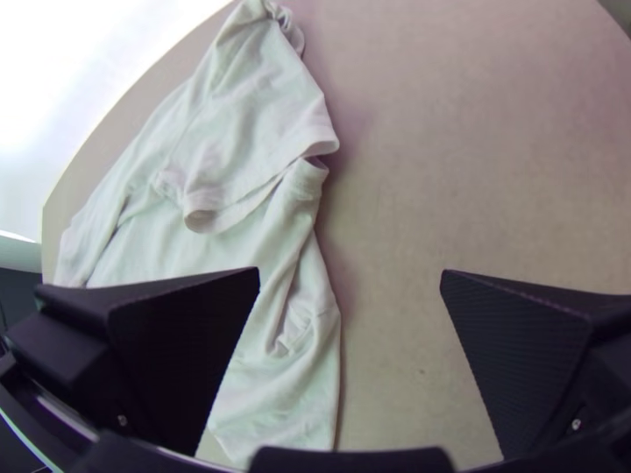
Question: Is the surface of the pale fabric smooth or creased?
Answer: The pale fabric is creased, with several folds and wrinkles.

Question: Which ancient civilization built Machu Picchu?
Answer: The Inca

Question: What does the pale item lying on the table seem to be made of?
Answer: Soft cloth

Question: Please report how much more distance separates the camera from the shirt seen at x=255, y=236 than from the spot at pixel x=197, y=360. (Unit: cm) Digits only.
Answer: 16.3

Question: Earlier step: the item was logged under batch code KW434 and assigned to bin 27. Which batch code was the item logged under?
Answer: KW434

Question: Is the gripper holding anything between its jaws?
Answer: No, the jaws are open and nothing is gripped between them.

